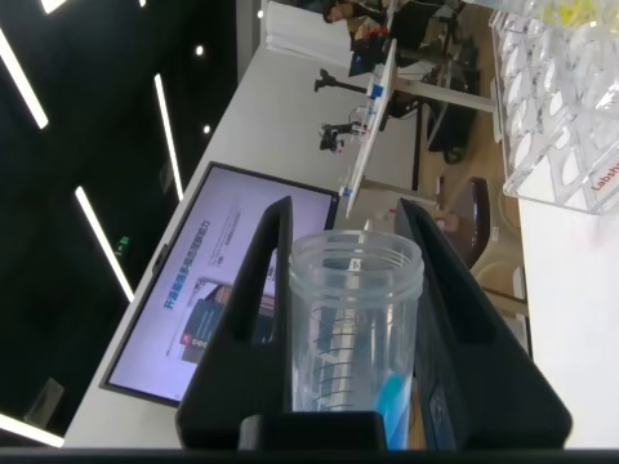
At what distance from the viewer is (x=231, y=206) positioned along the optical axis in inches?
131.23

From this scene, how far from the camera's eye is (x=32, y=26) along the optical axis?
3091 mm

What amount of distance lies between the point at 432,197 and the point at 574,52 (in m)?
2.947

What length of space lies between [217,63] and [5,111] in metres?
2.920

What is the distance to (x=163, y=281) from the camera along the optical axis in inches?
115.48

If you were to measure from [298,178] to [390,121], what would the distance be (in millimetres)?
1536

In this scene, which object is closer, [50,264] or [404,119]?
[50,264]

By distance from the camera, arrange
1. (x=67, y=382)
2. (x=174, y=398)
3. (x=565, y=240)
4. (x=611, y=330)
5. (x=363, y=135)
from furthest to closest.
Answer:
(x=67, y=382) > (x=363, y=135) > (x=174, y=398) > (x=565, y=240) > (x=611, y=330)

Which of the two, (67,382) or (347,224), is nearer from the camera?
(347,224)

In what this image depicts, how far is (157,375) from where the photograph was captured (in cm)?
259.9

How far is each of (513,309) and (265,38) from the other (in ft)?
14.590

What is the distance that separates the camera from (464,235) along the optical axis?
1250 millimetres

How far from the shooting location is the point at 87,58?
3.617 metres

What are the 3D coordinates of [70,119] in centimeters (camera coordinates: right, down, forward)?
(-206.8, -97.6, 357.8)

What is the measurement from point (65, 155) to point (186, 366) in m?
2.243

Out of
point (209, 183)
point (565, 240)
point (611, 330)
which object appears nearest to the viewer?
point (611, 330)

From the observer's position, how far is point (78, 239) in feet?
12.878

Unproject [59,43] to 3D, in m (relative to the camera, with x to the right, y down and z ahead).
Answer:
(-2.013, -1.526, 3.330)

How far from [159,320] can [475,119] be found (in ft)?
8.344

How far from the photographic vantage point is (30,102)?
10.225 ft

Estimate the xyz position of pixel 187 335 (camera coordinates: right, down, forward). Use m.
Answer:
(-0.802, 0.685, 2.748)

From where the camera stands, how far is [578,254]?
31.4 centimetres

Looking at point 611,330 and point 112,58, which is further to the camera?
point 112,58
